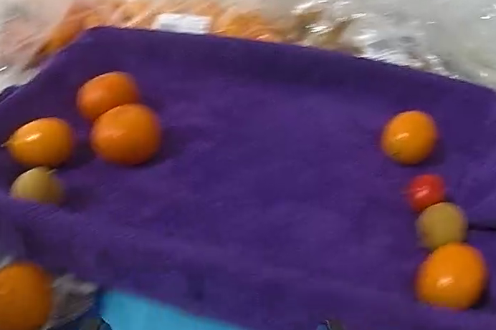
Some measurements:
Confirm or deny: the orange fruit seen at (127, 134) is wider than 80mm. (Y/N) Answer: N.
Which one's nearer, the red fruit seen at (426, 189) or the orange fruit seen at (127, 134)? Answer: The red fruit.
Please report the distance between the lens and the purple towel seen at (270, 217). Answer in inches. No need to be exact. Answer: 9in.
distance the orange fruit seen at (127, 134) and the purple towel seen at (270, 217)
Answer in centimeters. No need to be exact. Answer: 10cm.
